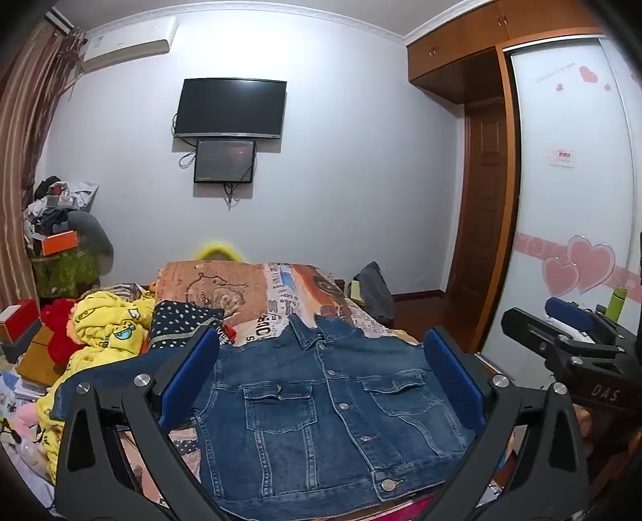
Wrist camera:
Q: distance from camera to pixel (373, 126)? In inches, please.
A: 67.4 in.
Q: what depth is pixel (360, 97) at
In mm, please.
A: 1612 mm.
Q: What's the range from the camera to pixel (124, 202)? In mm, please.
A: 1286 mm.
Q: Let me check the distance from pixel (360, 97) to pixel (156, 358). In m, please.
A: 2.011 m.
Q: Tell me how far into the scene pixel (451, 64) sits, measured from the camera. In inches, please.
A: 46.8 in.
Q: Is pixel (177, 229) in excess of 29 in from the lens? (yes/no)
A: Yes.
